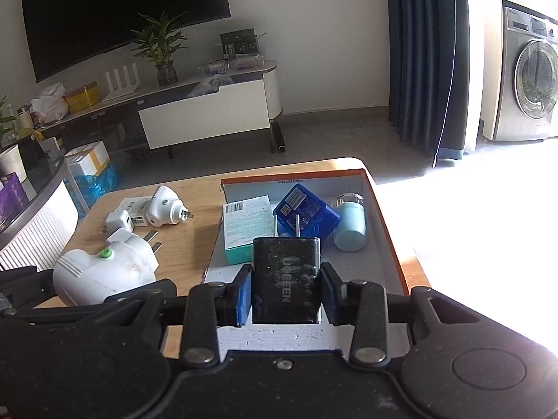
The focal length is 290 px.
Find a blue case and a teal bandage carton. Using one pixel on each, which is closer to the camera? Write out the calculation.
Blue case: pixel (318, 218), depth ≈ 33.7 cm
Teal bandage carton: pixel (248, 220), depth ≈ 39.1 cm
Compare the depths: 33.7 < 39.1
Closer to the camera: blue case
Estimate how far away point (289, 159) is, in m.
1.425
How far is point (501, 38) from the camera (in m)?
1.025
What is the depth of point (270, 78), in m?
1.305
